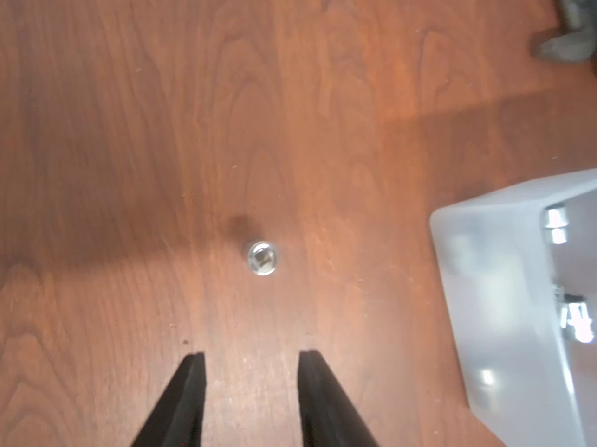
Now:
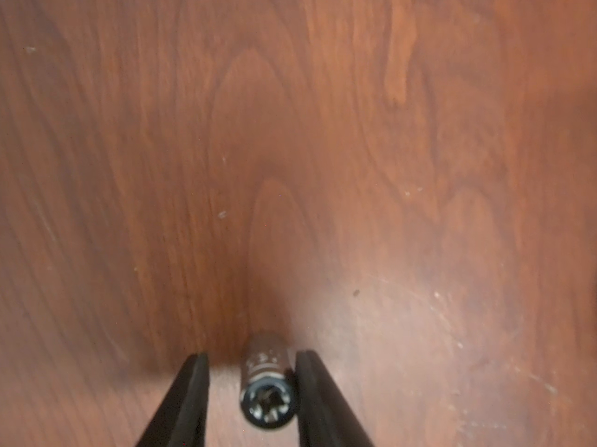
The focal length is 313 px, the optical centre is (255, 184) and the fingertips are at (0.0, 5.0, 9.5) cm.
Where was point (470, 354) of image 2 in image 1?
[367, 257]
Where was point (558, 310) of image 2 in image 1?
[409, 232]
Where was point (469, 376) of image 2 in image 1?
[367, 270]
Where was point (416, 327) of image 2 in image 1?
[338, 239]
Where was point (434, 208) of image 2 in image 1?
[344, 172]
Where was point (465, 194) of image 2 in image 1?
[359, 166]
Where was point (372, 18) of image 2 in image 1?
[312, 75]
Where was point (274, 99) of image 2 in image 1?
[264, 109]
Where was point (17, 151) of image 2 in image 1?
[122, 123]
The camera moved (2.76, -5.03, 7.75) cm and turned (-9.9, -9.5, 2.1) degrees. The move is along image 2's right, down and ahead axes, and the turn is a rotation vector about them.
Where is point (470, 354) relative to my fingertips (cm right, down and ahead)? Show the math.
Match in image 1: (367, 257)
Lens distortion: small
Corrected for the turn = (367, 257) rotated by (9.9, 9.5, -2.1) degrees = (428, 200)
Disparity in y = 200 - 354 = -154 px
Pixels from centre = 200 - 184 = 16 px
Depth = (focal length * move down - pixels from centre * move ahead) / disparity = (313 * (-5.03) - 16 * 7.75) / (-154) = (-1574.39 - 124) / (-154) = -1698.39 / (-154) = 11.0 cm
Right of the camera: about 7.6 cm
Down from the camera: about 5.6 cm
Offset = (right, down, depth) - fingertips = (7.6, 5.6, 11.0) - (0.0, 5.0, 9.5) = (7.6, 0.6, 1.5) cm
Between the fingers? no
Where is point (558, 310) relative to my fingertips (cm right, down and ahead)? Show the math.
Match in image 1: (409, 232)
Lens distortion: small
Corrected for the turn = (409, 232) rotated by (9.9, 9.5, -2.1) degrees = (479, 172)
Disparity in y = 172 - 310 = -138 px
Pixels from centre = 172 - 184 = -12 px
Depth = (focal length * move down - pixels from centre * move ahead) / disparity = (313 * (-5.03) - (-12) * 7.75) / (-138) = (-1574.39 - (-93)) / (-138) = -1481.39 / (-138) = 10.7 cm
Right of the camera: about 10.5 cm
Down from the camera: about 4.0 cm
Offset = (right, down, depth) - fingertips = (10.5, 4.0, 10.7) - (0.0, 5.0, 9.5) = (10.5, -1.0, 1.2) cm
Between the fingers? no
